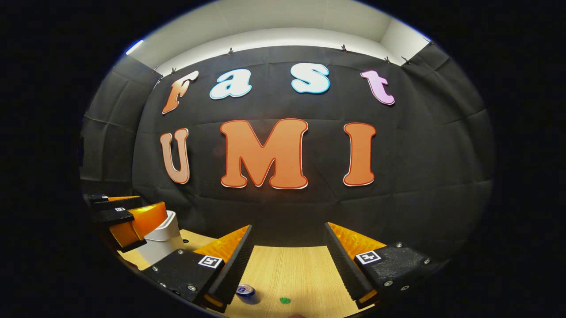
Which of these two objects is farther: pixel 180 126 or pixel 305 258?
pixel 180 126

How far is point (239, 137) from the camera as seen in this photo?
553 mm

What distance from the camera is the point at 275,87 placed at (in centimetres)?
55.7

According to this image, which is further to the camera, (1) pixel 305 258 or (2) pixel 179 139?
(2) pixel 179 139

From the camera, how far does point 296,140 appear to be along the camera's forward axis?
53.8 centimetres

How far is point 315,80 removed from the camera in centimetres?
54.2

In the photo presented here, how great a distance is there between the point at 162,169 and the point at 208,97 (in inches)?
20.93

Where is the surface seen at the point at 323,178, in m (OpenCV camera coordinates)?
(0.161, 0.069, 0.546)

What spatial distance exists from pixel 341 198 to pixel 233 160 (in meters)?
0.490

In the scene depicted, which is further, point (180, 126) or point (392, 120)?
point (180, 126)

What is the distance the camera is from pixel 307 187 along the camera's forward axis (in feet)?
1.812

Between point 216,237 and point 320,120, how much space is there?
2.770ft

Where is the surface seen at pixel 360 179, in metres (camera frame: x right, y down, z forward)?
(0.331, 0.082, 0.536)

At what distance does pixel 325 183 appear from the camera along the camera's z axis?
1.796ft

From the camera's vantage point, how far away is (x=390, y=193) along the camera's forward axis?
1.732 feet

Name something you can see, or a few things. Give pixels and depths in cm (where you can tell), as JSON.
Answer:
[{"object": "wooden desk", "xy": [291, 270], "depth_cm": 41.2}, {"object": "can", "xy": [245, 290]}, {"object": "bin", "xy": [161, 242]}]

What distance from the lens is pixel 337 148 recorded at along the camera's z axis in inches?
21.15

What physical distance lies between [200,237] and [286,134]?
782 millimetres
